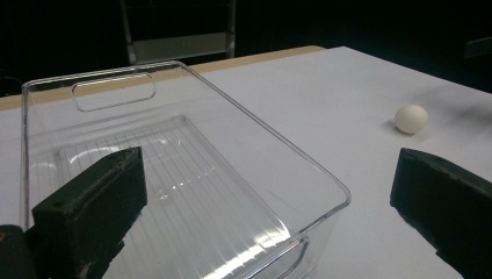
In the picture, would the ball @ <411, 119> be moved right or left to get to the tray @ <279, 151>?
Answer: Left
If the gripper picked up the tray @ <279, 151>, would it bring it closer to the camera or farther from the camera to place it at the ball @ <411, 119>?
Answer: Farther
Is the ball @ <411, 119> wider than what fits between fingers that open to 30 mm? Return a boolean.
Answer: True
